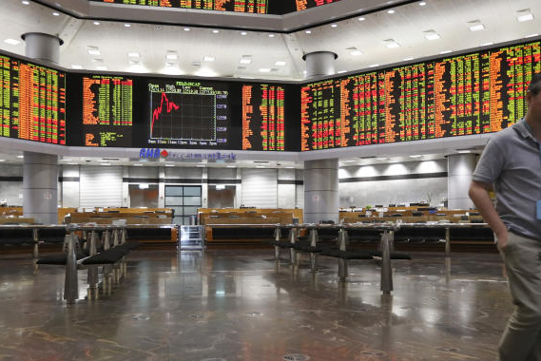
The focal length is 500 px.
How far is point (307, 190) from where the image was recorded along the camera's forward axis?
1561 cm

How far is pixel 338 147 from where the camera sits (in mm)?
14553

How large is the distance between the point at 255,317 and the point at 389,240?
2.12m

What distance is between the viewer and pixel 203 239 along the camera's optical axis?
518 inches

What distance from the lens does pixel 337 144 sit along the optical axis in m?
14.6

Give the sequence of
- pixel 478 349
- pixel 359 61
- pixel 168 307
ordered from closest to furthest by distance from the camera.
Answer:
pixel 478 349 < pixel 168 307 < pixel 359 61

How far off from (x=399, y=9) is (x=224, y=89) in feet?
17.7

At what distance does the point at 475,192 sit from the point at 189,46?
14.8 metres

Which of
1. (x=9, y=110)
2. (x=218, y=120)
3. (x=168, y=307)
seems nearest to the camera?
(x=168, y=307)

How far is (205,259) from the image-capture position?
10.4 metres

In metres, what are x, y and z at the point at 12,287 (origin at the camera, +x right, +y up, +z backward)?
(-3.25, -1.34, -6.41)

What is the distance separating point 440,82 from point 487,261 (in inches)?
198

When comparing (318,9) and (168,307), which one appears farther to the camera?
(318,9)

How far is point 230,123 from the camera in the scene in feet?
48.7

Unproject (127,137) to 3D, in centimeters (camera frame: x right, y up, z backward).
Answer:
(-405, 124, -1420)

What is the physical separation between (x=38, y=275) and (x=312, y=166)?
933cm

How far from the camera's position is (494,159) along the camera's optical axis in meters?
2.36

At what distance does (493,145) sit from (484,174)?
0.14 m

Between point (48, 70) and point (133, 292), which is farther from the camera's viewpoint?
point (48, 70)

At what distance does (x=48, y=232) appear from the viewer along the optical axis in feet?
39.8

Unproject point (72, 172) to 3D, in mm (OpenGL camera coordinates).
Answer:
(-8615, 374, -21829)

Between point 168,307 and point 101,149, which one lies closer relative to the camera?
point 168,307

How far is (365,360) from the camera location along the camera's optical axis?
3197mm
